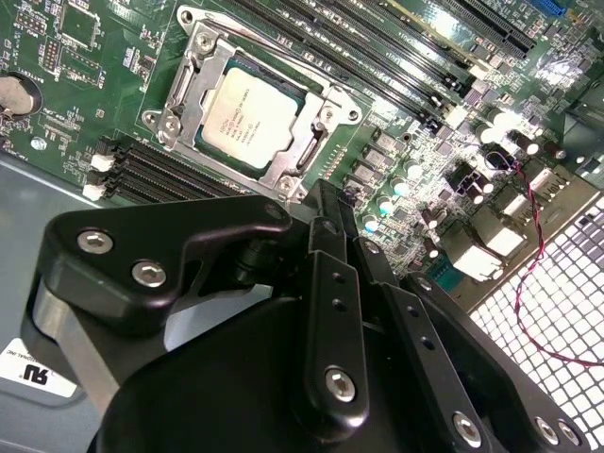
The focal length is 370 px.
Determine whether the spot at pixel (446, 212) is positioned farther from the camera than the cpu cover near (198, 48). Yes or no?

Yes

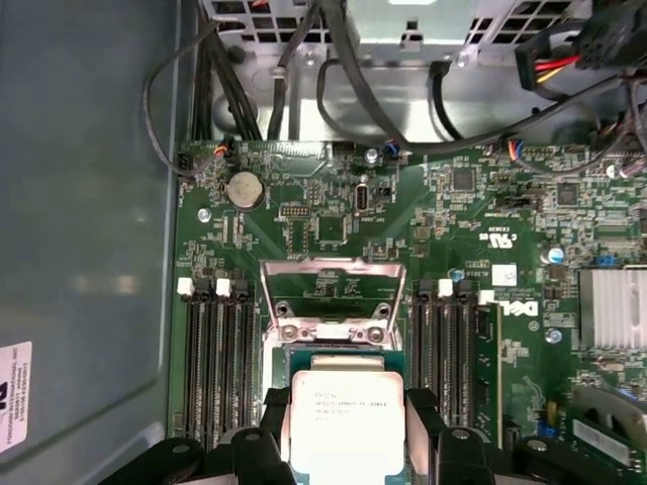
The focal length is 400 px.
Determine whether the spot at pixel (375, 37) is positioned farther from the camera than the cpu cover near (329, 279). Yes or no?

No

